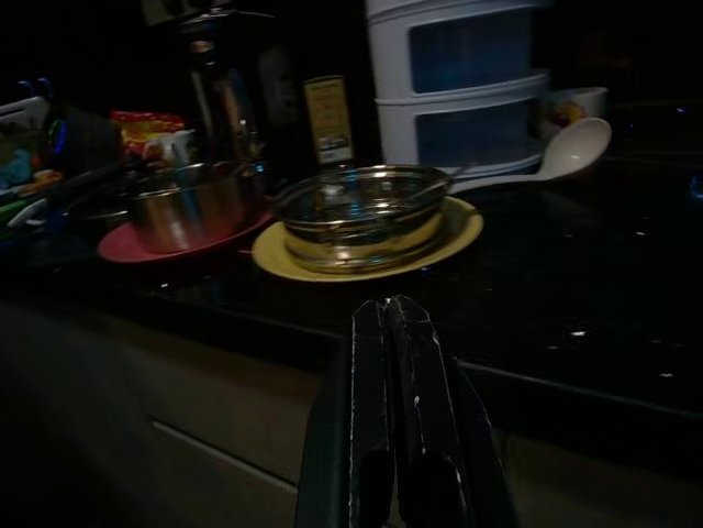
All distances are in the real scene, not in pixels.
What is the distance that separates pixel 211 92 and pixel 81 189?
330 millimetres

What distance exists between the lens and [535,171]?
0.577m

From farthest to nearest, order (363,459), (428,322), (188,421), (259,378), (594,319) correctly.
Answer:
(188,421)
(259,378)
(594,319)
(428,322)
(363,459)

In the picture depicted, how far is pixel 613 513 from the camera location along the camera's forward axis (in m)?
0.270

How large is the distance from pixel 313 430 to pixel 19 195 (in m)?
0.968

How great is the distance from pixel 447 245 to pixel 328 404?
31.9cm

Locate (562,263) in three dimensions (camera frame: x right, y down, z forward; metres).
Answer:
(0.166, 0.002, 0.351)

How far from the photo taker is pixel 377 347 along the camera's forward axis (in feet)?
0.275

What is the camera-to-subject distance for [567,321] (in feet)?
0.922

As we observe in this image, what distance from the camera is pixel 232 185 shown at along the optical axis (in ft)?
1.705

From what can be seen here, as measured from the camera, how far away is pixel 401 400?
0.245 feet

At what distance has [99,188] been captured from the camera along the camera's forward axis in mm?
830

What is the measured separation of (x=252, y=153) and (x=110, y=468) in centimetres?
65.4

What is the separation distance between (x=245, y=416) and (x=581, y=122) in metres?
0.506

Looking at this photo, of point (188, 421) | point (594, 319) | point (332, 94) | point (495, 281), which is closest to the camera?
point (594, 319)

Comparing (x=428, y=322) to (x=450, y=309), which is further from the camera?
(x=450, y=309)

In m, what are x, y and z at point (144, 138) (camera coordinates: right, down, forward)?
(-0.440, -0.261, 0.949)

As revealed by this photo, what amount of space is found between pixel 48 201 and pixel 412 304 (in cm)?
88.5

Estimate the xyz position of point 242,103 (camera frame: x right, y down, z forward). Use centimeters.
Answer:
(-17.1, -24.5, 69.9)

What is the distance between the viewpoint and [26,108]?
962 millimetres

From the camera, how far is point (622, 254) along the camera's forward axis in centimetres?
34.9

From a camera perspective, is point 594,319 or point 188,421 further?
point 188,421

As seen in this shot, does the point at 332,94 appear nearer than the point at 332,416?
No
